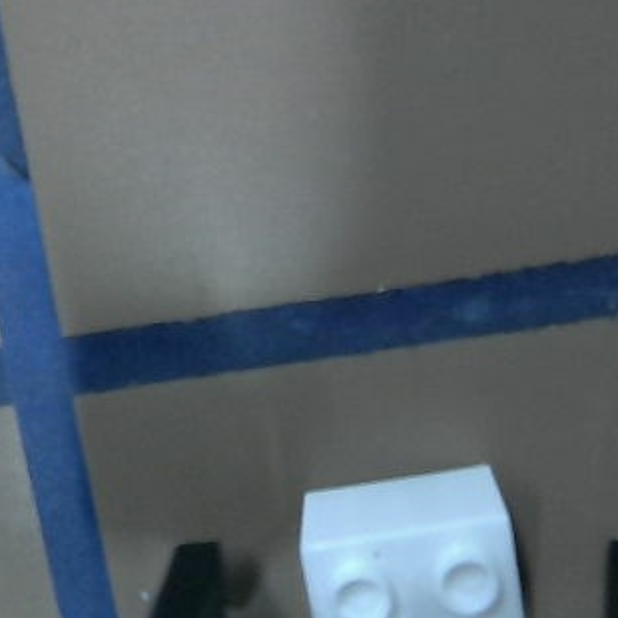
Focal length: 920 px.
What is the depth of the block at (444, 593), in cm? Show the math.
True span ≈ 3.3 cm
Edge pixels: (314, 614), (518, 582)
Span in the image = sqrt((518 - 314)^2 + (614 - 582)^2) = 206 px
Distance = focal length * true span / span in the image = 920 * 3.3 / 206 = 14.7 cm
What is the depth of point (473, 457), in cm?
16.2
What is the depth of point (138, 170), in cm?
15.6
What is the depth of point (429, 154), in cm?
15.5
